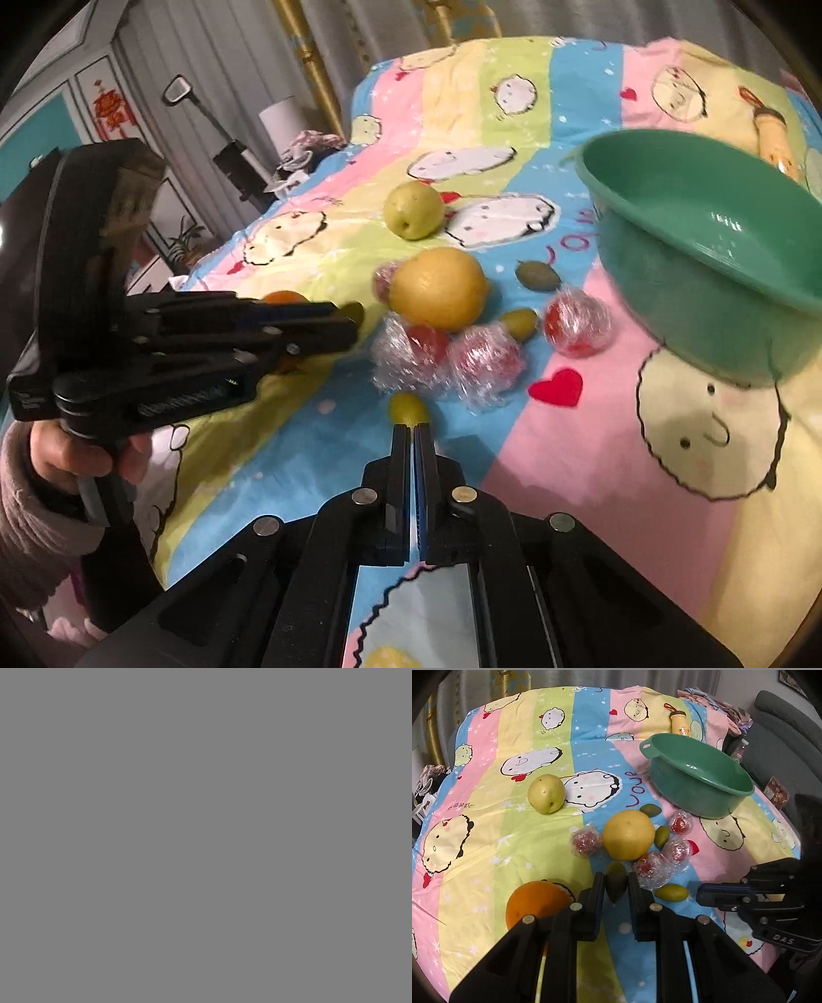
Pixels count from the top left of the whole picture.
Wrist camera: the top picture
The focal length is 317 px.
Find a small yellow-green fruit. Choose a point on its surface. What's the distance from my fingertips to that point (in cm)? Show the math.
Where the fingertips would meet: at (411, 438), depth ≈ 12.9 cm
Small yellow-green fruit: at (407, 408), depth ≈ 14.7 cm
Forward = object depth - fingertip depth = 14.7 - 12.9 = 1.8 cm
Right of the fingertips ≈ -0.2 cm
Down from the fingertips ≈ -0.9 cm
Total distance = √(forward² + right² + down²) = √(1.8² + (-0.2)² + (-0.9)²) = 2.0 cm
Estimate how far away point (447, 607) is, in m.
0.090
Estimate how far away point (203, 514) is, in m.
0.147
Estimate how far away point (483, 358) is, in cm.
13.7
